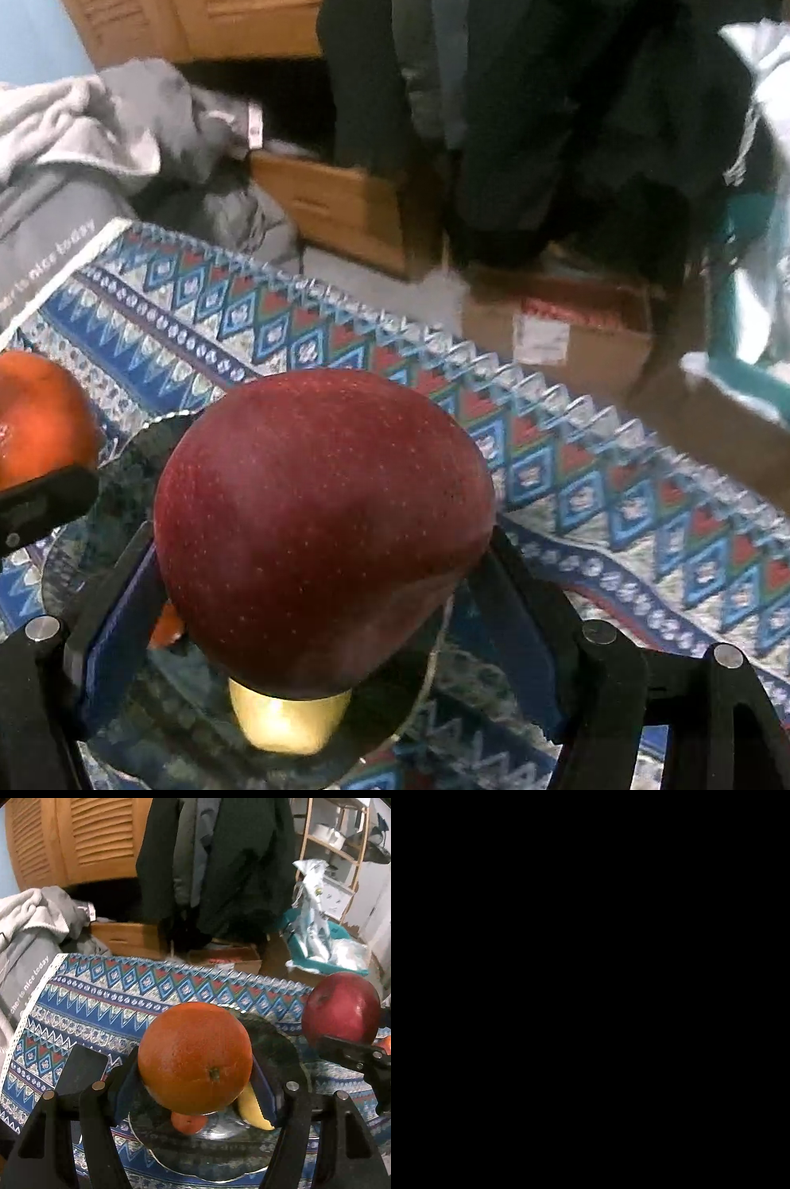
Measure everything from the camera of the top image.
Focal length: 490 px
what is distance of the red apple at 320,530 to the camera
Its depth is about 3.1 inches.
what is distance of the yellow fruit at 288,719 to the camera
Its depth is about 7.3 inches.
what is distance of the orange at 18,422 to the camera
Its depth is about 4.6 inches.
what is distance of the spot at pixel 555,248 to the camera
Its depth is about 29.0 inches.
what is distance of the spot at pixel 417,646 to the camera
Its depth is about 8.3 inches.
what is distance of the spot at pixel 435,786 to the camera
Its depth is about 7.1 inches.
